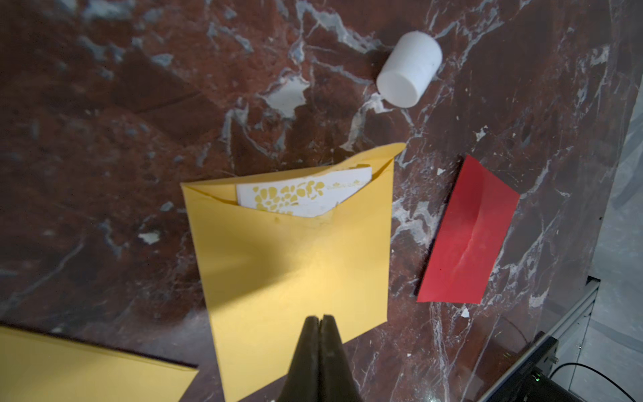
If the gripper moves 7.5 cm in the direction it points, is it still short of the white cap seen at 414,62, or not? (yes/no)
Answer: No
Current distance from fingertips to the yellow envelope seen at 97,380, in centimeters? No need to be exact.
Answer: The distance separating the yellow envelope seen at 97,380 from the fingertips is 9 cm.
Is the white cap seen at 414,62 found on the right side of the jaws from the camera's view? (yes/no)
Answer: Yes
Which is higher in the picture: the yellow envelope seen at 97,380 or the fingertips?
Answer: The fingertips are higher in the picture.
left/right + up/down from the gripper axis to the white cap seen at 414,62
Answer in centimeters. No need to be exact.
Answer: The sideways and vertical offset from the gripper's axis to the white cap seen at 414,62 is 4 cm right and 9 cm up.
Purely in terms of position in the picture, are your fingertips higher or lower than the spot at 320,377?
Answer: In the picture, the fingertips appear higher than the spot at 320,377.
